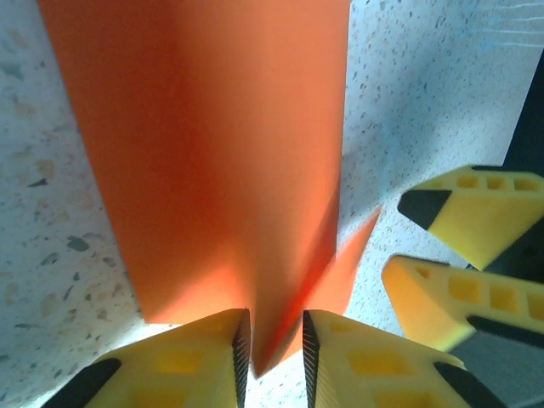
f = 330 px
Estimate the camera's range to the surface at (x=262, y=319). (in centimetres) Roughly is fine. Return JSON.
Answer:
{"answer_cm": 14}
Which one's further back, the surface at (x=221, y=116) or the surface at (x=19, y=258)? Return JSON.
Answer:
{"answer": "surface at (x=221, y=116)"}
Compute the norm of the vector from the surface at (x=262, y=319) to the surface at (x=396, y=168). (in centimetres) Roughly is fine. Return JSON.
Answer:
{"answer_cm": 12}
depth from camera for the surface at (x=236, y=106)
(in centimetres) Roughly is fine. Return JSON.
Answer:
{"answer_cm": 9}
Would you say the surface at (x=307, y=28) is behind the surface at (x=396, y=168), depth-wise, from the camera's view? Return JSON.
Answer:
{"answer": false}
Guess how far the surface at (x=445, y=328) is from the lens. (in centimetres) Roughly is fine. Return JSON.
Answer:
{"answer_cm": 11}
